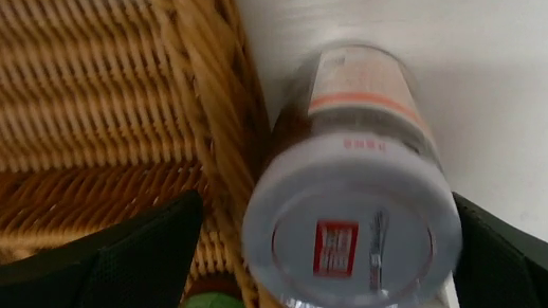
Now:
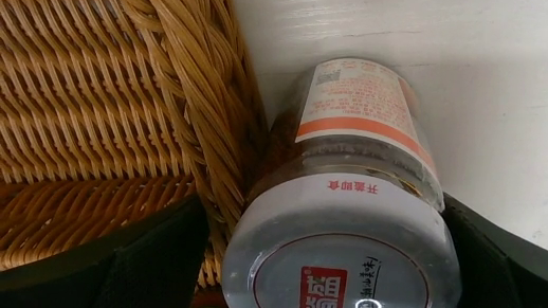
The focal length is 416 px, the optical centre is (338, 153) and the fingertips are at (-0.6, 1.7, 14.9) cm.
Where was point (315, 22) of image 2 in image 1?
[314, 13]
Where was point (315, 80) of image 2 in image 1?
[322, 64]
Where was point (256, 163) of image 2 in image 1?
[257, 143]
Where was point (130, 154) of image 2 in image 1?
[135, 141]
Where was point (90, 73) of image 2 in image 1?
[98, 62]
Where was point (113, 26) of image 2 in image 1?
[122, 17]
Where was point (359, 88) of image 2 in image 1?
[363, 69]
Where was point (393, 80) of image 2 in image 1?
[393, 65]
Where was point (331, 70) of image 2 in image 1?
[336, 55]
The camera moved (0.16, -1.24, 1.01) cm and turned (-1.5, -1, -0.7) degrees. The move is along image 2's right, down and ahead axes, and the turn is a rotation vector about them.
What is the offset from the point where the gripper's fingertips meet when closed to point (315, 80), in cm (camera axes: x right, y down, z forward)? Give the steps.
In image 1: (322, 64)
Lens distortion: small
With the camera's turn undone = (322, 64) rotated by (1.5, 1, 0.7) degrees = (330, 52)
Disparity in y = 52 - 80 = -28 px
Pixels from centre = 52 - 153 = -101 px
Depth = (focal length · move down - pixels from centre · move ahead) / disparity = (416 · (-1.24) - (-101) · 1.01) / (-28) = (-515.84 - (-102.01)) / (-28) = -413.83 / (-28) = 14.8 cm
Right of the camera = (x - centre x) · depth / focal length = (315 - 338) · 14.8 / 416 = -0.8 cm
Down from the camera = (y - centre y) · depth / focal length = (80 - 153) · 14.8 / 416 = -2.6 cm
From the fingertips = (right, down, depth) - fingertips = (-0.8, -2.6, 14.8) - (-0.6, 1.7, 14.9) = (-0.2, -4.3, -0.1) cm
Between the fingers? no
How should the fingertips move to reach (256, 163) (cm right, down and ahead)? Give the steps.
In image 1: (257, 143)
Lens distortion: small
With the camera's turn undone = (257, 143) rotated by (1.5, 1, 0.7) degrees = (265, 131)
Disparity in y = 131 - 163 = -32 px
Pixels from centre = 131 - 153 = -22 px
Depth = (focal length · move down - pixels from centre · move ahead) / disparity = (416 · (-1.24) - (-22) · 1.01) / (-32) = (-515.84 - (-22.22)) / (-32) = -493.62 / (-32) = 15.4 cm
Right of the camera = (x - centre x) · depth / focal length = (256 - 338) · 15.4 / 416 = -3.0 cm
Down from the camera = (y - centre y) · depth / focal length = (163 - 153) · 15.4 / 416 = 0.4 cm
From the fingertips = (right, down, depth) - fingertips = (-3.0, 0.4, 15.4) - (-0.6, 1.7, 14.9) = (-2.4, -1.3, 0.5) cm
Between the fingers? maybe
